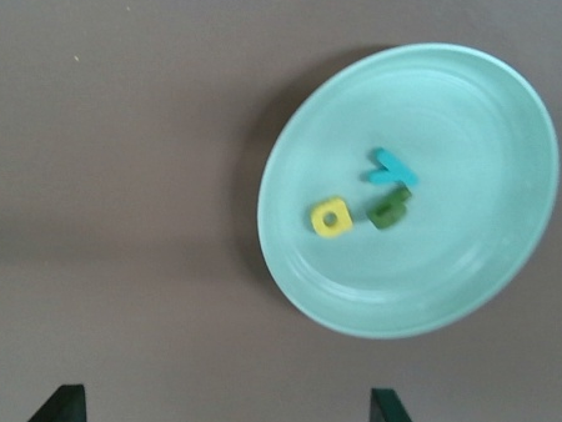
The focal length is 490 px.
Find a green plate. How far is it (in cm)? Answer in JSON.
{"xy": [448, 296], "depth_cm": 35.3}
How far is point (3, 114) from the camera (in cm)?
27.5
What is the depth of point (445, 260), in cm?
35.3
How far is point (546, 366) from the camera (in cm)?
41.8
